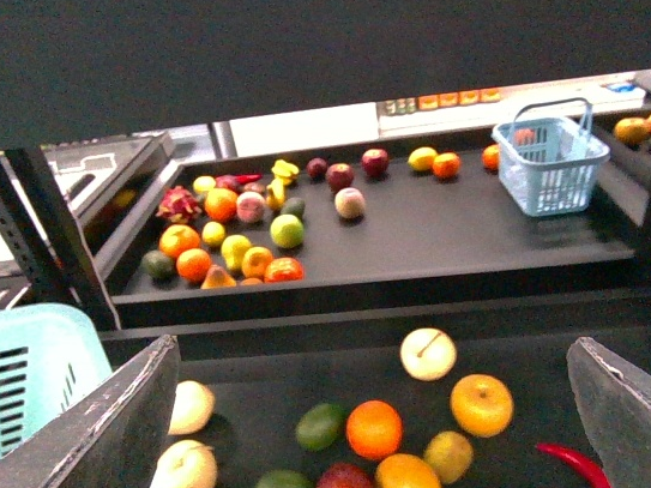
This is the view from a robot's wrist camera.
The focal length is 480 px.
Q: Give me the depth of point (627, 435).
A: around 83 millimetres
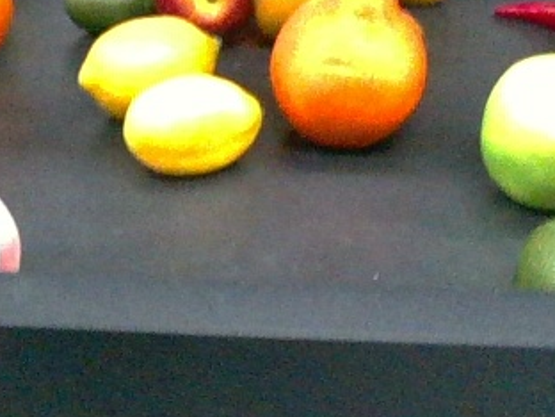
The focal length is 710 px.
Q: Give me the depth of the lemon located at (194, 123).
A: around 391 millimetres
